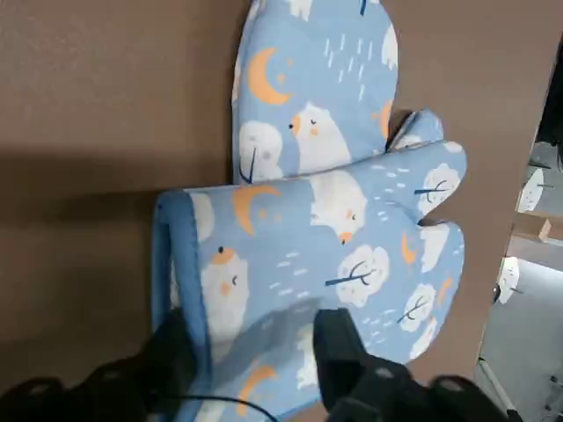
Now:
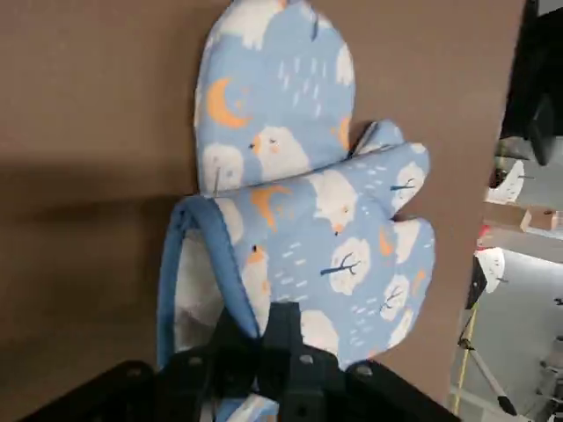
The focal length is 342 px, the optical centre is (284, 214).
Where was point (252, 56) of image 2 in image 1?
[297, 26]
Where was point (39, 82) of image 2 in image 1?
[68, 42]
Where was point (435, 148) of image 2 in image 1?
[474, 148]
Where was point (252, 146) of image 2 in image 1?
[291, 126]
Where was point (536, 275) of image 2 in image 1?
[550, 287]
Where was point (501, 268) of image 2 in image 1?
[515, 278]
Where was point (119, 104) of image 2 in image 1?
[152, 73]
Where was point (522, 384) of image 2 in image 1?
[531, 399]
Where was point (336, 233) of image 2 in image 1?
moved
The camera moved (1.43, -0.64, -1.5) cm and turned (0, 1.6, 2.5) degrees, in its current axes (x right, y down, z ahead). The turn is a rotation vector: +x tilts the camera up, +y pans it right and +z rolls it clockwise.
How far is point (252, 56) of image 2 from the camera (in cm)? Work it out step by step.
In image 1: (297, 26)
Lens distortion: small
With the camera's turn undone = (297, 26) rotated by (0, -1.6, -2.5) degrees = (279, 26)
Disparity in y = 26 - 56 = -30 px
Pixels from centre = 26 - 214 = -188 px
Depth = (focal length × move down - pixels from centre × move ahead) / disparity = (342 × (-0.64) - (-188) × (-1.5)) / (-30) = (-218.88 - 282) / (-30) = -500.88 / (-30) = 16.7 cm
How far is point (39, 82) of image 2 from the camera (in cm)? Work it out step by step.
In image 1: (68, 42)
Lens distortion: small
With the camera's turn undone = (68, 42) rotated by (0, -1.6, -2.5) degrees = (47, 49)
Disparity in y = 49 - 82 = -33 px
Pixels from centre = 49 - 214 = -165 px
Depth = (focal length × move down - pixels from centre × move ahead) / disparity = (342 × (-0.64) - (-165) × (-1.5)) / (-33) = (-218.88 - 247.5) / (-33) = -466.38 / (-33) = 14.1 cm
